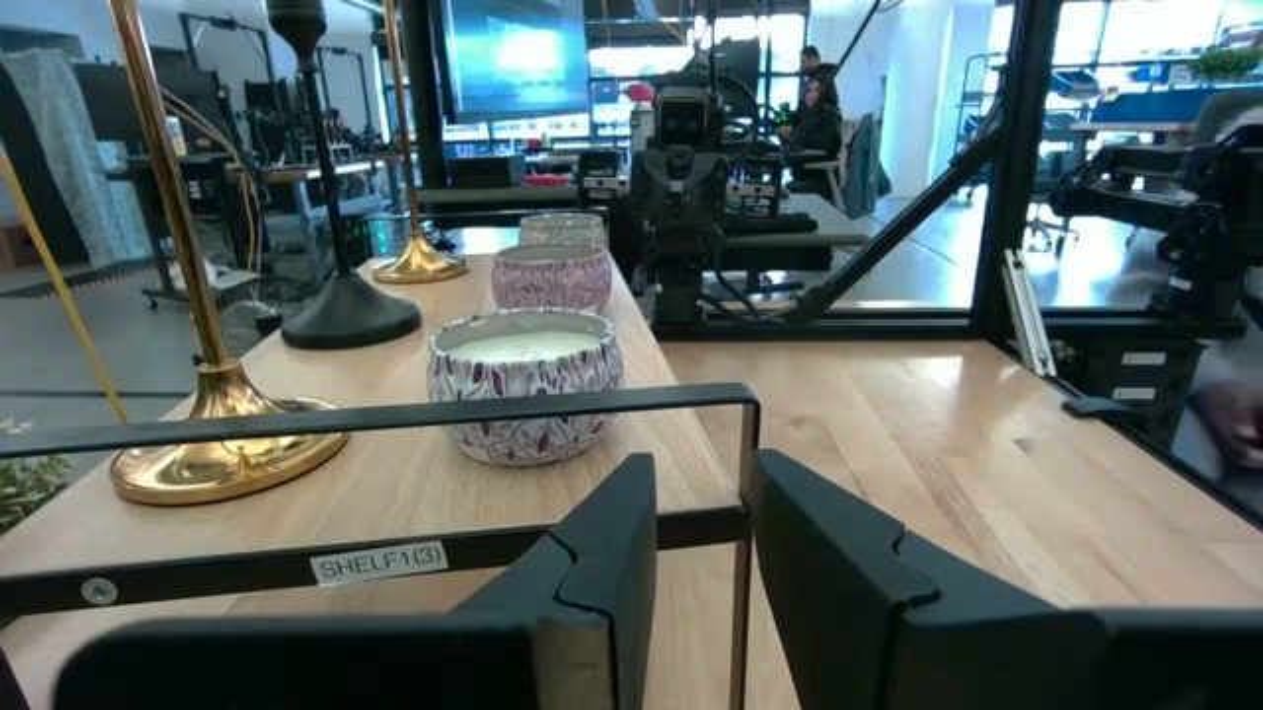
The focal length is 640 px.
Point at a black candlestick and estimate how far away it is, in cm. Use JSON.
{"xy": [352, 316], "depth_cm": 31.2}
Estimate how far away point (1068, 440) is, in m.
0.508
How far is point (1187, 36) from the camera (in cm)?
419.5
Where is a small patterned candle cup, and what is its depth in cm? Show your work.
Pixel: (545, 277)
Opposite edges: (492, 276), (610, 278)
Span in the image = √((610 - 492)² + (278 - 276)²) = 118 px
Physical span ≈ 6.0 cm
Distance from the camera = focal length · physical span / span in the image = 640 · 6.0 / 118 = 32.5 cm
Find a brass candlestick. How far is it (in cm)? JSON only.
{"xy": [182, 474], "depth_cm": 17.9}
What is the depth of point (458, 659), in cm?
3.5
